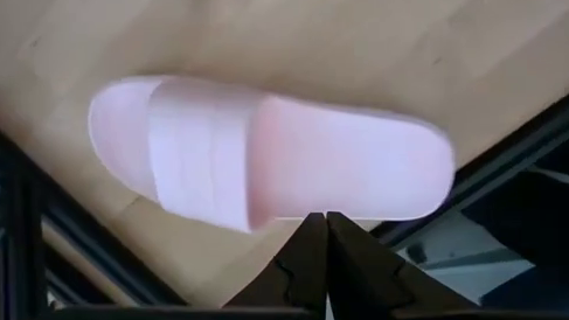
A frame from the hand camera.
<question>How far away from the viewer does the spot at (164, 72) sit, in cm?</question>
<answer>Close to 27.2 cm.</answer>
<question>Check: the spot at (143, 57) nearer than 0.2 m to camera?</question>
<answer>no</answer>
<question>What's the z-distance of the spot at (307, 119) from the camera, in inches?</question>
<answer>That's 10.3 in.</answer>
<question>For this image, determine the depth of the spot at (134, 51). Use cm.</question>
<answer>About 26.8 cm.</answer>
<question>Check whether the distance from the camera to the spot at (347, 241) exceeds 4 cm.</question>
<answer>yes</answer>
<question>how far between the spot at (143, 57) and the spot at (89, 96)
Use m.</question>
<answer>Roughly 0.053 m.</answer>
